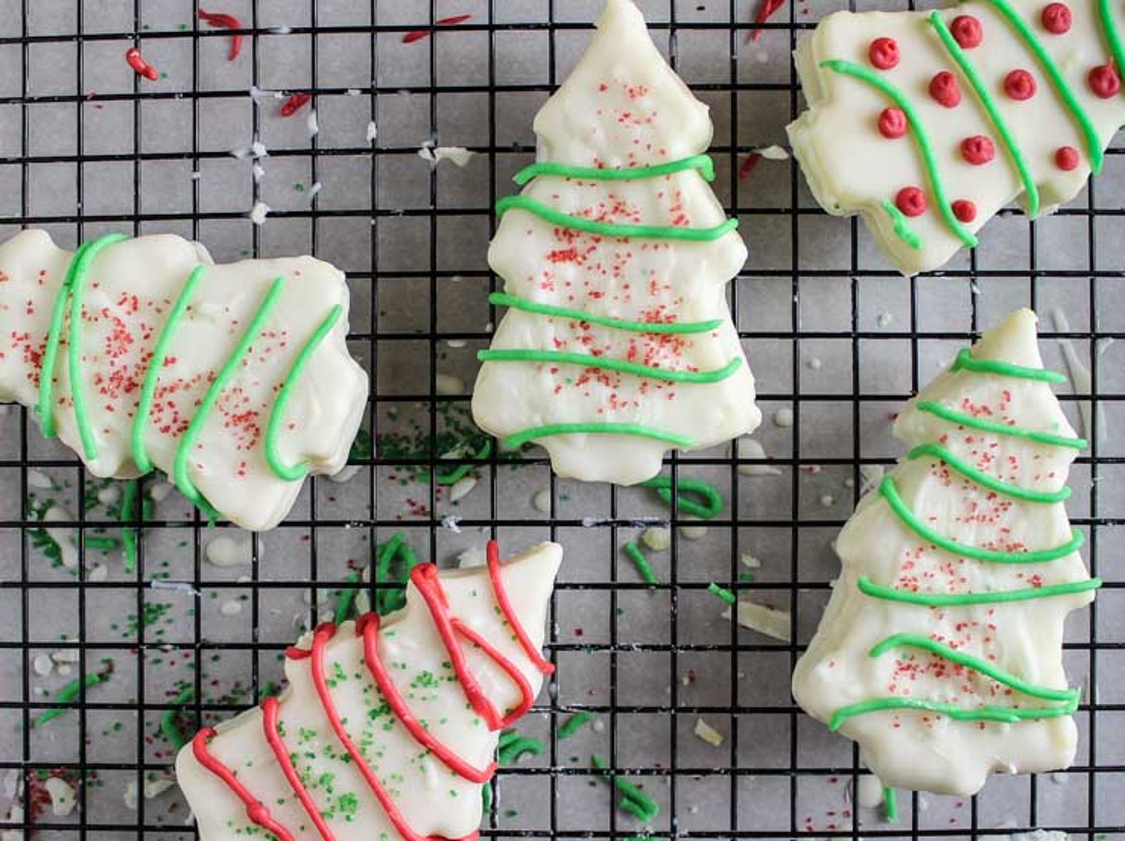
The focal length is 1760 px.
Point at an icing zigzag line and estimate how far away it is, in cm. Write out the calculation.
Pixel: (953, 707)
Opposite edges: (841, 707), (1075, 698)
Size in pixels = √((1075 − 841)² + (707 − 698)²) = 234 px
Physical size ≈ 4.3 cm
Depth = focal length × physical size ÷ size in pixels = 1760 × 4.3 ÷ 234 = 32.3 cm
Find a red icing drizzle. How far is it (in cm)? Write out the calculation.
Pixel: (405, 710)
Opposite edges: (356, 622), (475, 782)
Size in pixels = √((475 − 356)² + (782 − 622)²) = 199 px
Physical size ≈ 3.6 cm
Depth = focal length × physical size ÷ size in pixels = 1760 × 3.6 ÷ 199 = 31.8 cm
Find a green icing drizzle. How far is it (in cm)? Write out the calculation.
Pixel: (610, 364)
Opposite edges: (476, 355), (728, 376)
Size in pixels = √((728 − 476)² + (376 − 355)²) = 253 px
Physical size ≈ 4.6 cm
Depth = focal length × physical size ÷ size in pixels = 1760 × 4.6 ÷ 253 = 32.0 cm
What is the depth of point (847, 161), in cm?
32.3
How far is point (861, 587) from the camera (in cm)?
32.2
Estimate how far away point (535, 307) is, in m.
0.32
